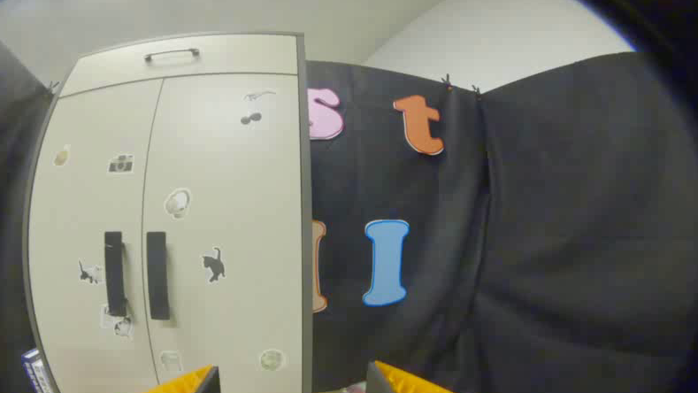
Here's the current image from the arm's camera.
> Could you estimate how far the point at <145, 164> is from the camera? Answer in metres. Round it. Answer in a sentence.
The estimated depth of the point at <145, 164> from the camera is 0.39 m.
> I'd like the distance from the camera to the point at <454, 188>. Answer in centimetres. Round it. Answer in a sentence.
The distance from the camera to the point at <454, 188> is 115 cm.
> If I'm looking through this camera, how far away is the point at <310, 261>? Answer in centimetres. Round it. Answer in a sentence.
The point at <310, 261> is at a depth of 44 cm.
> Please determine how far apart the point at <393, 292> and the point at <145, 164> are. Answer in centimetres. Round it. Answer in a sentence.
The estimated distance from the point at <145, 164> to the point at <393, 292> is 96 cm.
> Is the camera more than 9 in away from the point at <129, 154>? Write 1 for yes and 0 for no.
1
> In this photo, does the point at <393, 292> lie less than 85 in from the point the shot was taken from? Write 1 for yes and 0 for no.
1
